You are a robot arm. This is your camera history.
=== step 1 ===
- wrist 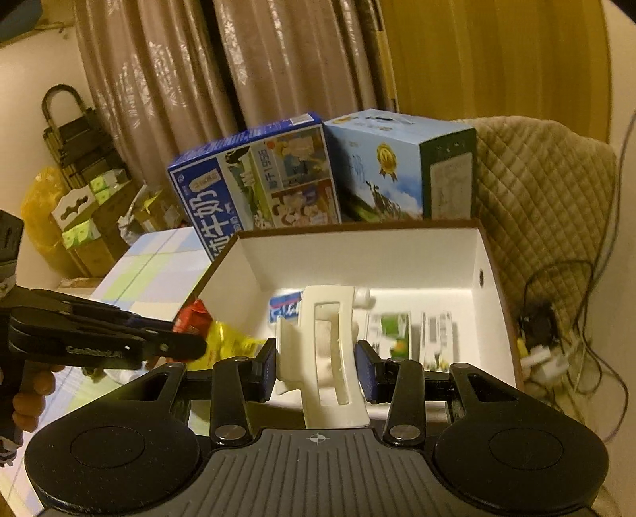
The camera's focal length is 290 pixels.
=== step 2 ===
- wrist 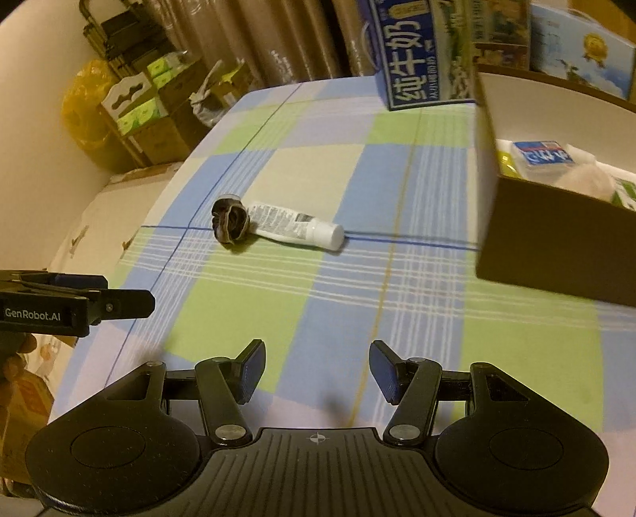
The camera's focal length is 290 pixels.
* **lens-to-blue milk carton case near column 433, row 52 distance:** 33.5 centimetres
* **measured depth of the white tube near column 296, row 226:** 31.8 centimetres
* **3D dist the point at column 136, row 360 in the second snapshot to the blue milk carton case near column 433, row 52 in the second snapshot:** 58.5 centimetres
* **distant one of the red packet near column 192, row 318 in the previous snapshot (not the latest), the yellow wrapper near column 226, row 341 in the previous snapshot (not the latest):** The yellow wrapper
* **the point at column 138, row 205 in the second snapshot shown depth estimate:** 103.4 centimetres
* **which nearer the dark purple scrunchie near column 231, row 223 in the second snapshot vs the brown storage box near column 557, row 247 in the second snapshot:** The brown storage box
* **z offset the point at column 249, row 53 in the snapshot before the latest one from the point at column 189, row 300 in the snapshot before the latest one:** 76.0 centimetres
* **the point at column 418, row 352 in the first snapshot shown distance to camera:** 31.4 centimetres
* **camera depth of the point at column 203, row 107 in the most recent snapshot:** 97.6 centimetres
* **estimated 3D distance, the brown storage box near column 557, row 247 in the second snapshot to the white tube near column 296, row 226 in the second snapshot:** 25.3 centimetres
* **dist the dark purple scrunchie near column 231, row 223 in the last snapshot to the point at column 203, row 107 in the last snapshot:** 94.8 centimetres
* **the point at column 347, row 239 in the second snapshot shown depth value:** 31.1 centimetres
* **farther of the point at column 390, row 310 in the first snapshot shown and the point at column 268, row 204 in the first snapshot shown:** The point at column 268, row 204 in the first snapshot shown
